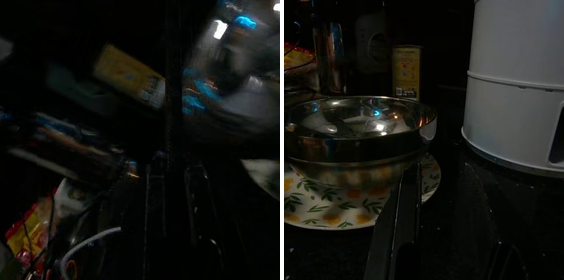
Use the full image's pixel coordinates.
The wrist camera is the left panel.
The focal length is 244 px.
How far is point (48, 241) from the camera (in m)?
0.510
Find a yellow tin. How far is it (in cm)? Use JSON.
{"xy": [132, 75], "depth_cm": 45.7}
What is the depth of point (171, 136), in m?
0.100
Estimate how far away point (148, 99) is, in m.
0.464
